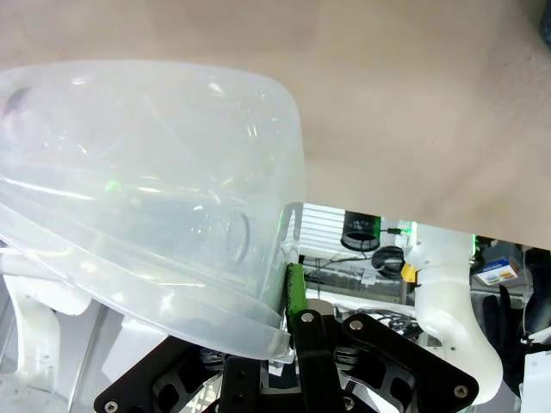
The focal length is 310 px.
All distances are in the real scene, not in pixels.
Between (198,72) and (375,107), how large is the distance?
0.175 metres

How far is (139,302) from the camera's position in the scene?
0.321ft

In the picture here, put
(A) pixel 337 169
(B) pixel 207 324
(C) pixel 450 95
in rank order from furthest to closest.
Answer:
(A) pixel 337 169
(C) pixel 450 95
(B) pixel 207 324

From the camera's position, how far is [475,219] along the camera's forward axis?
38.7 cm

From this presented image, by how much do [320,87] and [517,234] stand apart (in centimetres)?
38.4

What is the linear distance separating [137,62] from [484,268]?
1768mm

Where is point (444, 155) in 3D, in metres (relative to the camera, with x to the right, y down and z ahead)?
(0.183, -0.063, 0.310)

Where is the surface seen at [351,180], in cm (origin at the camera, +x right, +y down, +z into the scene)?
(9.1, -4.0, 38.5)

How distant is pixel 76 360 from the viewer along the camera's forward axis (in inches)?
100.68

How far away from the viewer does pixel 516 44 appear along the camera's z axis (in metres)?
0.179

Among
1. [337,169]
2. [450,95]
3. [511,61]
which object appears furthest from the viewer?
[337,169]

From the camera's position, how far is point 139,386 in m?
0.076

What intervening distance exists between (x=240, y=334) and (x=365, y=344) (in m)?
0.042

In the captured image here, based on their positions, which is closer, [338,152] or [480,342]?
[338,152]

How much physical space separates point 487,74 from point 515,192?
0.185 metres

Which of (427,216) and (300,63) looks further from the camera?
(427,216)

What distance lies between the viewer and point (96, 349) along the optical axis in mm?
3086

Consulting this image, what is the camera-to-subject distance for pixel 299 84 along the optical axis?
0.283 metres

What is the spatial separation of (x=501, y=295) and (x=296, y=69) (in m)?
3.053

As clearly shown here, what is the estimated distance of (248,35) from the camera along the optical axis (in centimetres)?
25.0

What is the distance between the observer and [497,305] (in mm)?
2301

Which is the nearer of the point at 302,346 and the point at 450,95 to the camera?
the point at 302,346

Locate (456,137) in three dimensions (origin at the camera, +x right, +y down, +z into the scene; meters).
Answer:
(0.185, -0.078, 0.284)
